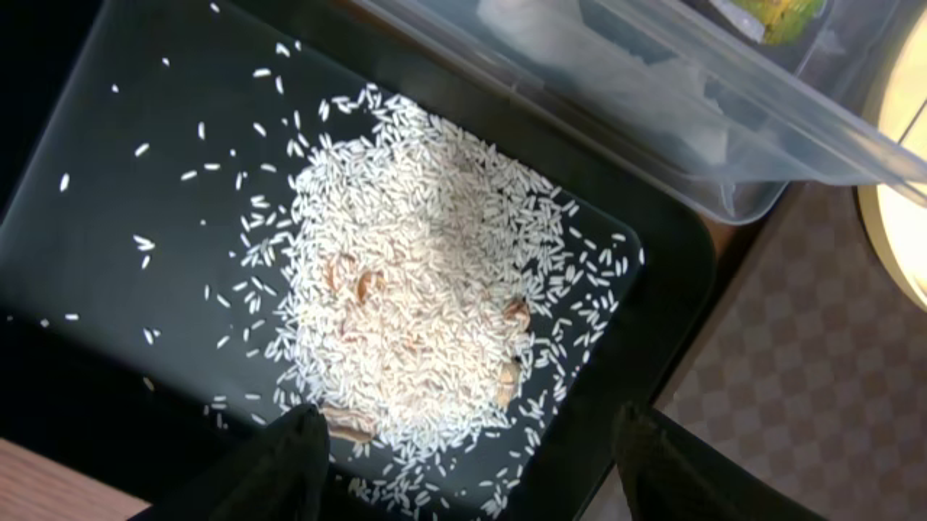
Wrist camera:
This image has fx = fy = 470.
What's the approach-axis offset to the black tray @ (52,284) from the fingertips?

Approximately 10.1 cm

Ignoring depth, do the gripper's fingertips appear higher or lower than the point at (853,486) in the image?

Higher

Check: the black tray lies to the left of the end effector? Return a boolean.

True

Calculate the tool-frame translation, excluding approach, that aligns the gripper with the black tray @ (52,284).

Left by 17.4 cm / down by 2.3 cm

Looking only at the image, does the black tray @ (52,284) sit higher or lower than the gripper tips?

Higher

